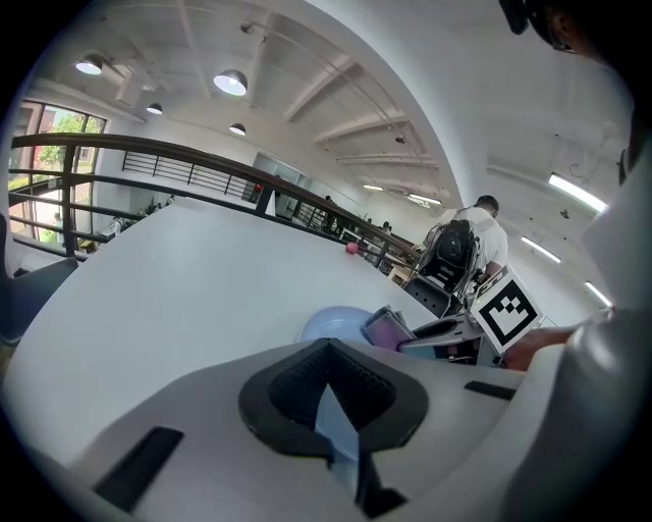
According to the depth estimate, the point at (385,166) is 4.73 m from the camera.
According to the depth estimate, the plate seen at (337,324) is 0.25 m from the camera.
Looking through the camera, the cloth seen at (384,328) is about 0.23 m away.
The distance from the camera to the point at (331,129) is 4.25 m.
